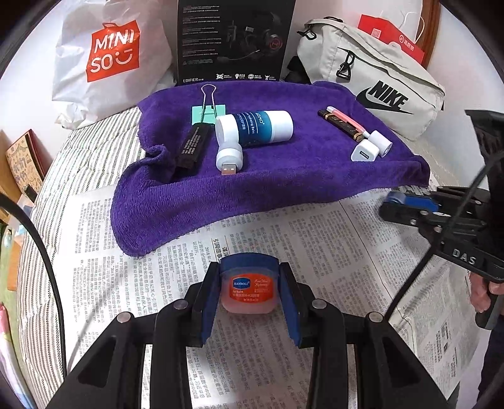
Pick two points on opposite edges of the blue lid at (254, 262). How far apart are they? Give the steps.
Physical span: about 3.6 cm
Opposite edges: (220, 263), (278, 262)
Span in pixels = sqrt((278 - 220)^2 + (263 - 262)^2) = 58 px
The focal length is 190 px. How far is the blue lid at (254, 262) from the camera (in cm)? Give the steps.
Distance from the camera = focal length * physical span / span in pixels = 190 * 3.6 / 58 = 11.8 cm
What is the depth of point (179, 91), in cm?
21.7
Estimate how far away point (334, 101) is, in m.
0.28
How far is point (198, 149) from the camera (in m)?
0.17
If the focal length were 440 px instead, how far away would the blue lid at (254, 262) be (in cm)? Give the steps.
Distance from the camera = focal length * physical span / span in pixels = 440 * 3.6 / 58 = 27.3 cm
